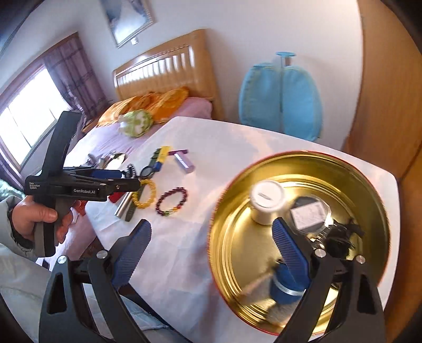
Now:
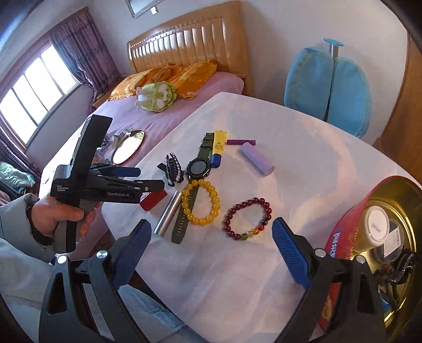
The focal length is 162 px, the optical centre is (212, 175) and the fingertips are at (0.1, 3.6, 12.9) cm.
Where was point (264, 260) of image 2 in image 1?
[179, 229]
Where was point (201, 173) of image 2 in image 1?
[147, 175]
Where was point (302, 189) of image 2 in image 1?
[214, 178]
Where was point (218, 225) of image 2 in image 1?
[153, 208]
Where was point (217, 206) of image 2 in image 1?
[153, 195]
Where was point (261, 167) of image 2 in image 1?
[185, 167]
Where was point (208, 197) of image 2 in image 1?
[150, 190]
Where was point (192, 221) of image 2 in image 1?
[138, 206]
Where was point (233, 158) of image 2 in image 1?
[170, 163]
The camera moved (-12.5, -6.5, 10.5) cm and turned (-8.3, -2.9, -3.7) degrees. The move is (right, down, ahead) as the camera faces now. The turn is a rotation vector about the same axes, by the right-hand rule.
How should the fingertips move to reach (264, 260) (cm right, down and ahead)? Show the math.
Match in image 1: (179, 229)
Lens distortion: too large to triangulate
Depth ~ 19.8 cm
Right of the camera ~ 7.3 cm
Down from the camera ~ 12.0 cm
From the fingertips = (right, down, depth) - fingertips = (7.3, 12.0, 19.8) - (0.1, 3.6, 12.9) = (7.2, 8.4, 6.9) cm
Would the fingertips close on that exact spot? no
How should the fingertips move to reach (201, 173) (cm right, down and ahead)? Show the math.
Match in image 1: (147, 175)
Lens distortion: too large to triangulate
Depth ~ 29.3 cm
Right of the camera = (x - centre x) * depth / focal length = (201 - 212) * 29.3 / 162 = -2.0 cm
Down from the camera = (y - centre y) * depth / focal length = (173 - 175) * 29.3 / 162 = -0.4 cm
From the fingertips = (right, down, depth) - fingertips = (-2.0, -0.4, 29.3) - (0.1, 3.6, 12.9) = (-2.1, -4.0, 16.4) cm
Would the fingertips close on that exact spot? no
